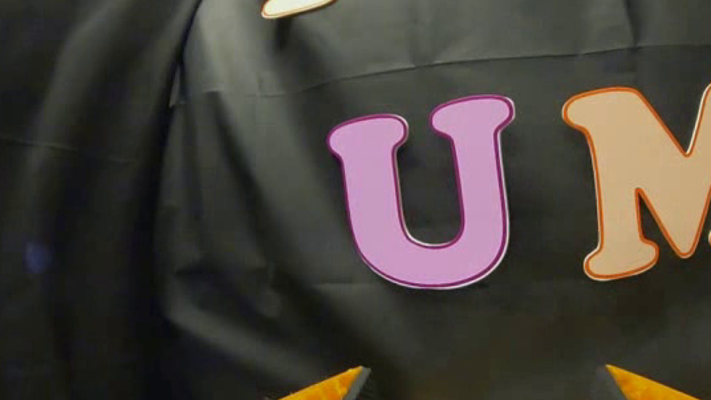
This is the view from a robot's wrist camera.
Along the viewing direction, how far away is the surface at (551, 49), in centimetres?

approximately 54.5 centimetres

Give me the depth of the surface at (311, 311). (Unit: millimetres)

approximately 750 millimetres

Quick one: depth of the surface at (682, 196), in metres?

approximately 0.447 metres

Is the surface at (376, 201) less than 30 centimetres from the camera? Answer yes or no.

no

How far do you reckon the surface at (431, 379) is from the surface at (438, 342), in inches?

approximately 3.7 inches

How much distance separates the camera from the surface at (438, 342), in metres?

approximately 0.654 metres

